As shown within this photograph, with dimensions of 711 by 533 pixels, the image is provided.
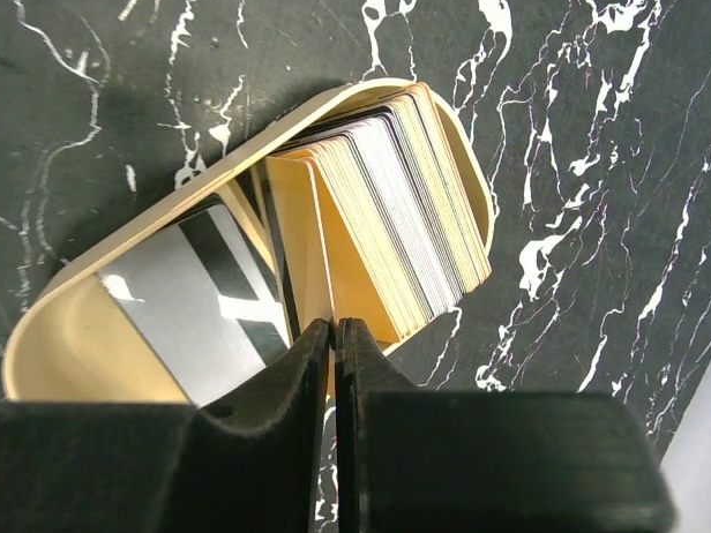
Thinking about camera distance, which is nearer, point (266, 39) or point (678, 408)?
point (266, 39)

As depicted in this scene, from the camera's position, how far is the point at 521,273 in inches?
10.68

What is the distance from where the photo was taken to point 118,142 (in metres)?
0.174

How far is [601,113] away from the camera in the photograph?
0.257m

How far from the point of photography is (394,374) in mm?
94

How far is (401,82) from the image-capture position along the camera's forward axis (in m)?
0.163

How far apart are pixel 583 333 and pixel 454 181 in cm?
19.8

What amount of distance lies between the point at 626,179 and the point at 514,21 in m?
0.127

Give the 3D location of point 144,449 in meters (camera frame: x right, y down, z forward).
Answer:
(-0.015, 0.013, 0.031)

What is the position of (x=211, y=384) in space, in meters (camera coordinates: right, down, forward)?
(-0.065, 0.054, 0.206)

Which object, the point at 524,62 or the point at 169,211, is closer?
the point at 169,211

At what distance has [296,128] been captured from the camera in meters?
0.154

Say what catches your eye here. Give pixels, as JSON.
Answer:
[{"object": "gold card", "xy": [299, 235]}]

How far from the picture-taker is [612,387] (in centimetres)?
34.2

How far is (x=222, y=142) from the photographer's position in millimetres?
188

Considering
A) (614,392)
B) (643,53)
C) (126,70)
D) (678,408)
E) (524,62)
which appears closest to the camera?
(126,70)

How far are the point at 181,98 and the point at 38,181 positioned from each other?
0.061 meters

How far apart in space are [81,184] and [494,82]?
7.54 inches
